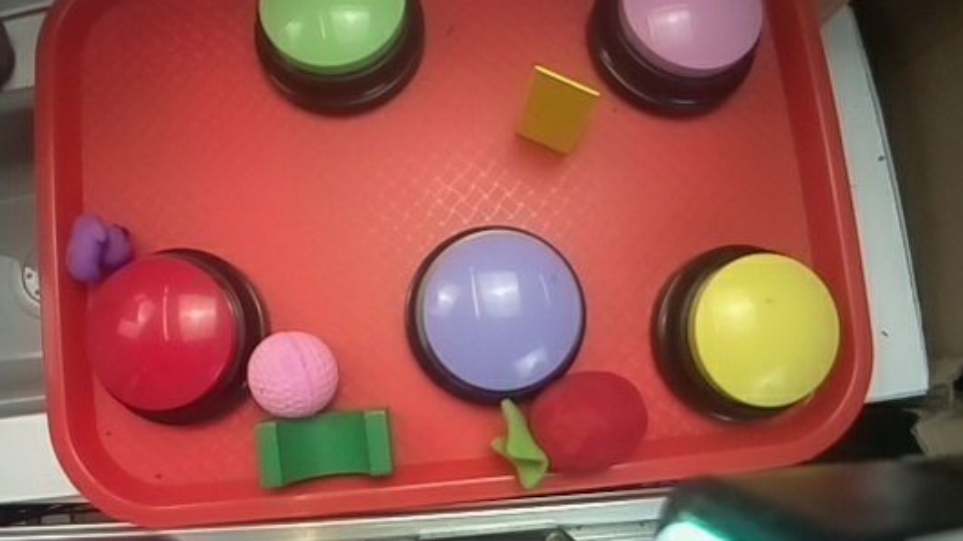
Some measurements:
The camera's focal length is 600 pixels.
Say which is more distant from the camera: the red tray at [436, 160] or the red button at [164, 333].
the red tray
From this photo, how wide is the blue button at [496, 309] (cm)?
roughly 7.7 centimetres
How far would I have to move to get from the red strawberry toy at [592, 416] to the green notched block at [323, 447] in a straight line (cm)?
roughly 12.1 centimetres
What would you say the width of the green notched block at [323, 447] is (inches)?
roughly 1.1 inches
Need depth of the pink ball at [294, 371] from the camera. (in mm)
roughly 261 millimetres
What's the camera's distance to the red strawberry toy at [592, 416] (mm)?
roughly 256 millimetres
